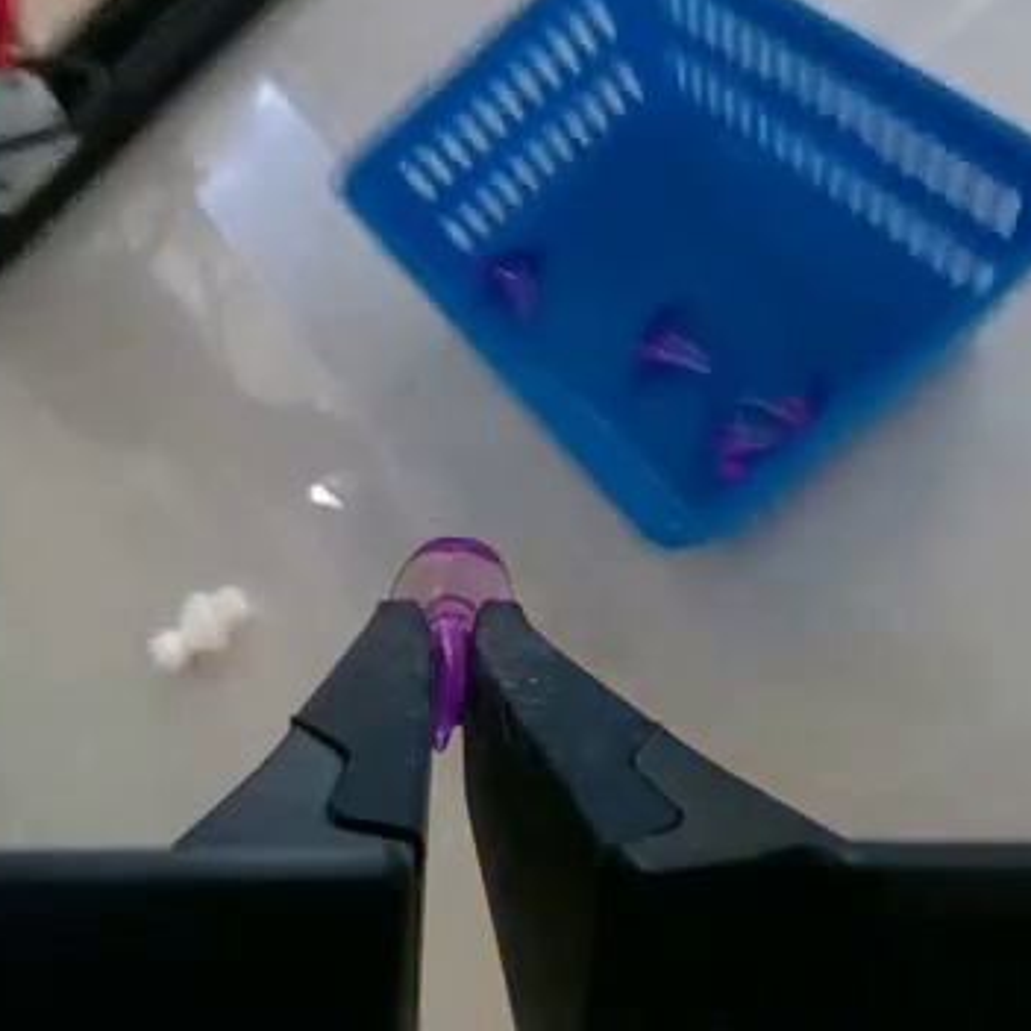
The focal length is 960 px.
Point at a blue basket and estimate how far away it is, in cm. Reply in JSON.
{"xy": [685, 177], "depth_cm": 29.0}
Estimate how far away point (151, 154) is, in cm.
41.6
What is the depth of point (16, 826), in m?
0.326
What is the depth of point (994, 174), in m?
0.207
